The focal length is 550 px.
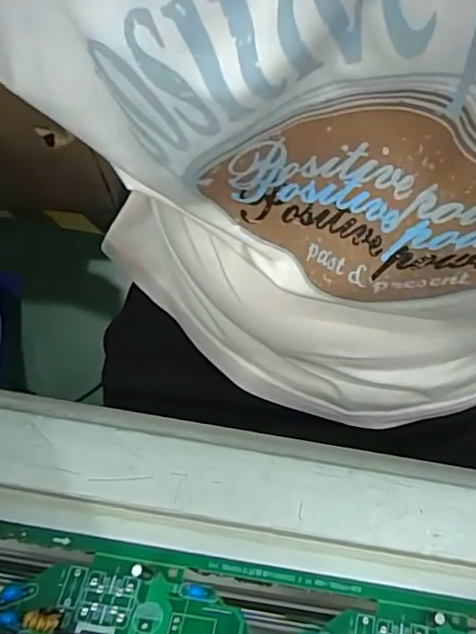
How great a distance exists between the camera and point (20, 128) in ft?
3.609

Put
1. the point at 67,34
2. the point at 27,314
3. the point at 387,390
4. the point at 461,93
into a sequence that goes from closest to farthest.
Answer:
the point at 461,93 → the point at 67,34 → the point at 387,390 → the point at 27,314

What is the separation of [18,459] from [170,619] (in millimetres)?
82

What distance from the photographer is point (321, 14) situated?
15.9 centimetres

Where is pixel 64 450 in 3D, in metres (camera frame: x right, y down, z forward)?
(-0.064, 0.051, 0.218)

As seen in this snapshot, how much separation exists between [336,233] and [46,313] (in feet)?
3.434

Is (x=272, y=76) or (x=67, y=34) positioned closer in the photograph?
(x=272, y=76)

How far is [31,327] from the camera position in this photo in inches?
45.79

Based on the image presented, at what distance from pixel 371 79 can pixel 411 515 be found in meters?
0.154

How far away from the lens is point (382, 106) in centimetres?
19.1

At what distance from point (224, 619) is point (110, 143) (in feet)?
0.670

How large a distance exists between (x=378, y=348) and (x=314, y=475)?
11.4cm

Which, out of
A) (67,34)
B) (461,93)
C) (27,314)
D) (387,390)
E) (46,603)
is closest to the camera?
(461,93)

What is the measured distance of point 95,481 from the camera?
0.211 m

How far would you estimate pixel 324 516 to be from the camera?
19.7 centimetres

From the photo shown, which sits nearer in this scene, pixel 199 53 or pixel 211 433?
pixel 199 53

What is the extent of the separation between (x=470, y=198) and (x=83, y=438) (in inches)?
6.58

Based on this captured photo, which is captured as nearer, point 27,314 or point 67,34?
point 67,34

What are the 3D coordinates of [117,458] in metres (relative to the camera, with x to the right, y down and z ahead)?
(-0.044, 0.055, 0.215)

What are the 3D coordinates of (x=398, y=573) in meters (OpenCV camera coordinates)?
(0.060, 0.096, 0.190)

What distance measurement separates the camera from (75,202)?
121.6cm

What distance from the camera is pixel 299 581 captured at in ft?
0.645

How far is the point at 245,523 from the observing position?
0.197 m
